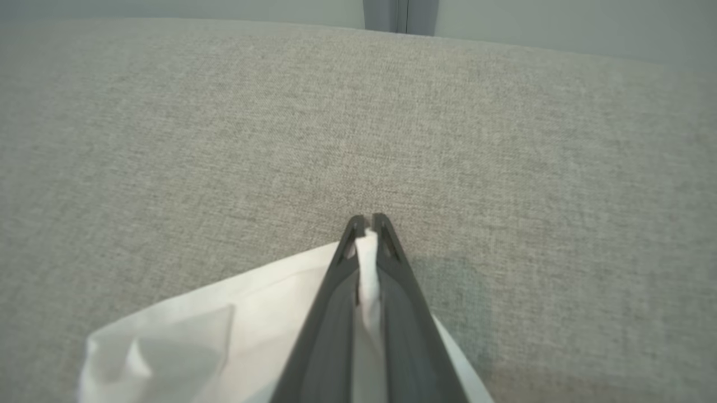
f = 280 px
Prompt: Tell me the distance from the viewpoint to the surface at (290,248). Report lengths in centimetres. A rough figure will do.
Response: 10 cm.

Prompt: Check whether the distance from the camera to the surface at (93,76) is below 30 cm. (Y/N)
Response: Y.

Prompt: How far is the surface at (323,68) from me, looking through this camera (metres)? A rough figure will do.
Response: 0.14 m.

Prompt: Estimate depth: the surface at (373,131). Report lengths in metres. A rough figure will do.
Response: 0.12 m.

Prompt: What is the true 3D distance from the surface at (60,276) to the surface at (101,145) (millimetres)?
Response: 60 mm.

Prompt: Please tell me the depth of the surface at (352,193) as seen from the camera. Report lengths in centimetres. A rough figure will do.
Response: 11 cm.

